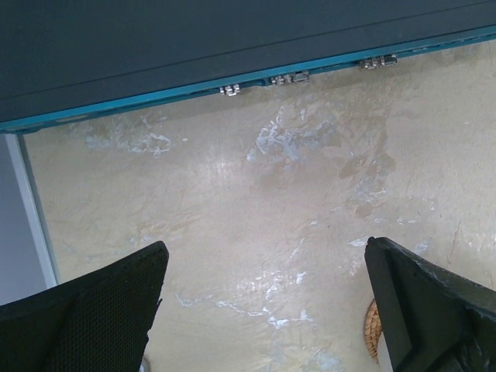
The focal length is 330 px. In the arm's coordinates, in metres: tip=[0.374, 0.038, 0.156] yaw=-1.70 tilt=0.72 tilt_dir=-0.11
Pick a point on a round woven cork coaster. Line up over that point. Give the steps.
Round woven cork coaster: pixel (372, 329)
Where the gripper would land: (282, 199)
Gap right in the image ≈ 0.082 m
Gap up in the image ≈ -0.118 m
Image right, in the arm's axes = (cos(yaw), sin(yaw)) = (cos(-1.70), sin(-1.70)) = (-0.129, -0.992)
Image up, in the arm's axes = (-sin(yaw), cos(yaw)) = (0.992, -0.129)
Move = gap right · image right + gap up · image up = 0.082 · (-0.129, -0.992) + (-0.118) · (0.992, -0.129) = (-0.128, -0.066) m
New position = tip + move = (0.374, 0.038) + (-0.128, -0.066) = (0.246, -0.028) m
Length of the move = √((-0.128)² + (-0.066)²) = 0.144 m
Lined up before the move (within 0.02 m)? 0.144 ≥ 0.02, so no
